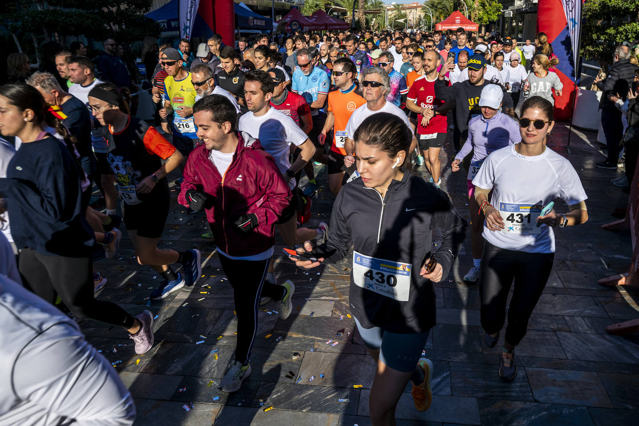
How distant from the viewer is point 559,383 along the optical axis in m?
3.57

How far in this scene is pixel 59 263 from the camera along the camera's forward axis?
321cm

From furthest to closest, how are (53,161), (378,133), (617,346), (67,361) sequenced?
(617,346)
(53,161)
(378,133)
(67,361)

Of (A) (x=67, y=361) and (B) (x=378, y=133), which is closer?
(A) (x=67, y=361)

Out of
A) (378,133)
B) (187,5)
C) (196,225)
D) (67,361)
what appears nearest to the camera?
(67,361)

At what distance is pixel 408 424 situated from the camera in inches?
126

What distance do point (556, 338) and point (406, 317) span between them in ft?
7.14

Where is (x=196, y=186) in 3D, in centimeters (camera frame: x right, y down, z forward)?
(-81, -18, 339)

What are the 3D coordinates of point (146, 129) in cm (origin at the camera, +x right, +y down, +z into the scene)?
(-144, -69, 425)

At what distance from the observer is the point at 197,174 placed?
3.42m

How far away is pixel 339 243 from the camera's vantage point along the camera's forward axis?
284cm

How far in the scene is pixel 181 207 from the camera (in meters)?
7.54

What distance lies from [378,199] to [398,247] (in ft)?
0.85

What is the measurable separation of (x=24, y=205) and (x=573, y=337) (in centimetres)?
411

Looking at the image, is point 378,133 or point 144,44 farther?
point 144,44

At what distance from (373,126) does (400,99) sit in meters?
8.29

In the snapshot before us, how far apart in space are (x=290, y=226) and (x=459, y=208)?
3.28 metres

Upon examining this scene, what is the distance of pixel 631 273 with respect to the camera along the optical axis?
4839 millimetres

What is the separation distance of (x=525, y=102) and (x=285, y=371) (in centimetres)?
258

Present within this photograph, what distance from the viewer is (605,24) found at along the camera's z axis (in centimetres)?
1284

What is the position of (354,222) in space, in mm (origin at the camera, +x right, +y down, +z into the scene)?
(181, 51, 2677)

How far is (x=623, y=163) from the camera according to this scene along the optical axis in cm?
917

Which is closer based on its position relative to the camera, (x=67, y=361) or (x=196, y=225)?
(x=67, y=361)
